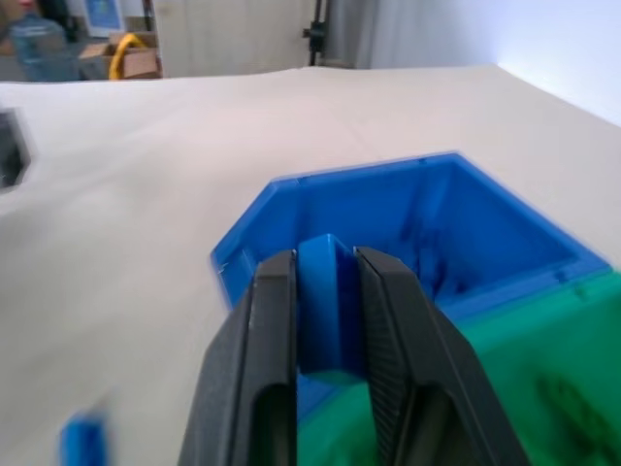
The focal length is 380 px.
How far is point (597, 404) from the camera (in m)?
0.199
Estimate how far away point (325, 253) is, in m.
0.087
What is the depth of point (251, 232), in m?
0.229
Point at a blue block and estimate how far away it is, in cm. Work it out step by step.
Position in the image: (320, 290)
Edge pixels: (329, 234), (331, 371)
Size in pixels = sqrt((331 - 329)**2 + (371 - 234)**2) = 137 px
Actual size ~ 3.0 cm
Distance = focal length * actual size / size in pixels = 380 * 3.0 / 137 = 8.3 cm
